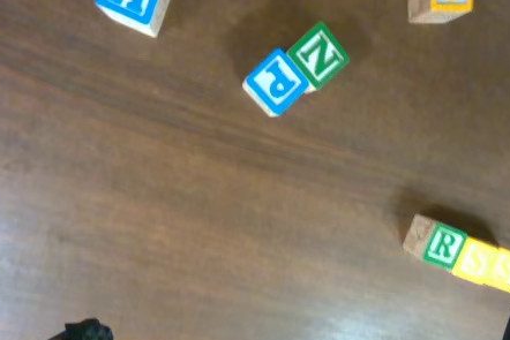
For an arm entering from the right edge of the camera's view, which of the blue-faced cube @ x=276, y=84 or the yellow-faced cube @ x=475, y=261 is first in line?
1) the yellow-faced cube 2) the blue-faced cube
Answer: 1
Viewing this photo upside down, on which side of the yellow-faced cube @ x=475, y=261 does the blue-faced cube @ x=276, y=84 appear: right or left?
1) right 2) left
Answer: 1
